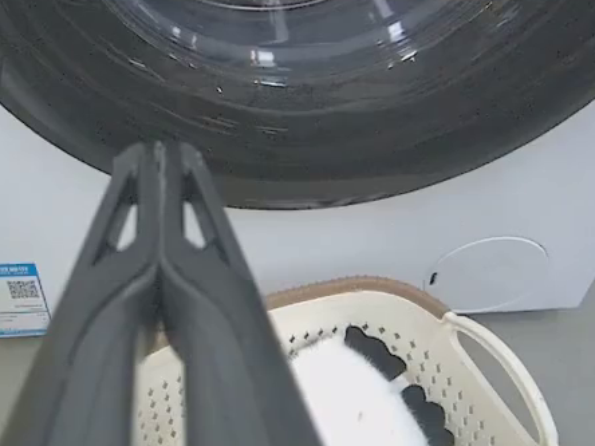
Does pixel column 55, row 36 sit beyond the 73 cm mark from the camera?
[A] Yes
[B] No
[B] No
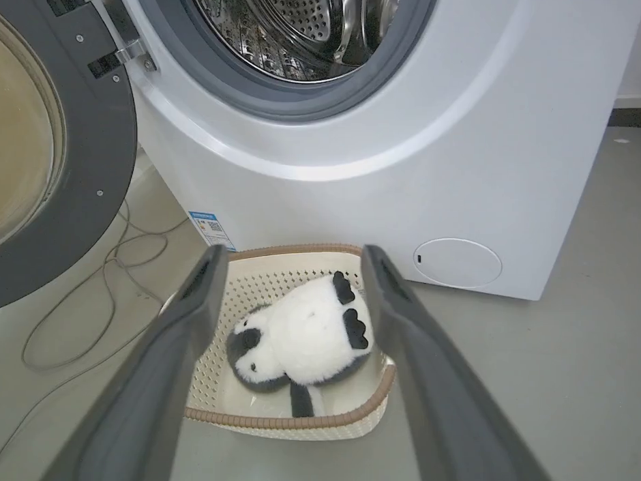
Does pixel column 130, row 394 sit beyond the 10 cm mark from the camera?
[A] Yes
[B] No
[B] No
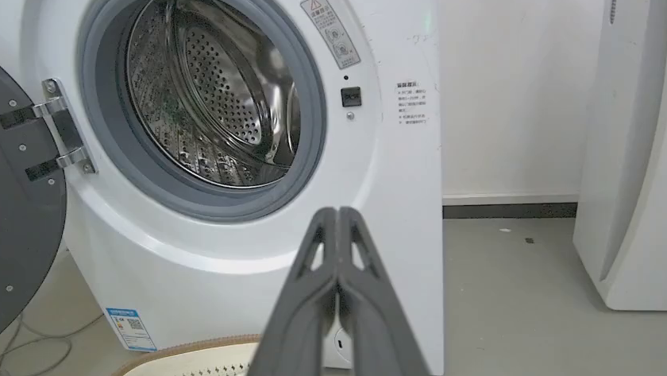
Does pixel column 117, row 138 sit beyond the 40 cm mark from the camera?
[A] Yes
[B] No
[A] Yes
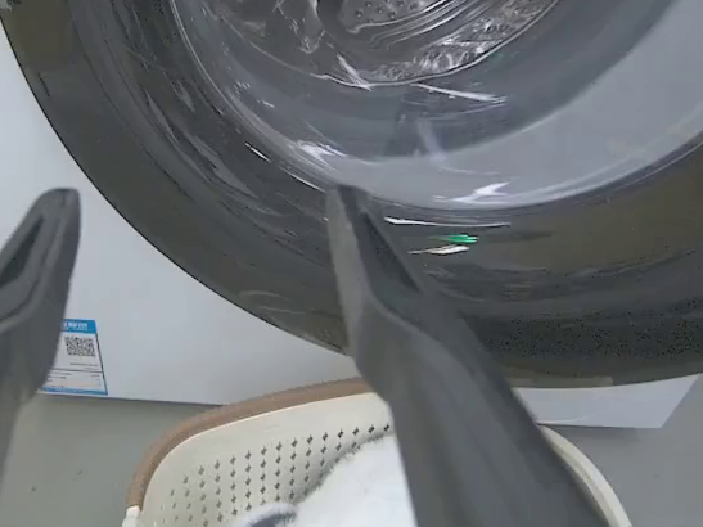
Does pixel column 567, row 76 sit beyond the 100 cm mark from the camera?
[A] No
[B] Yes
[A] No
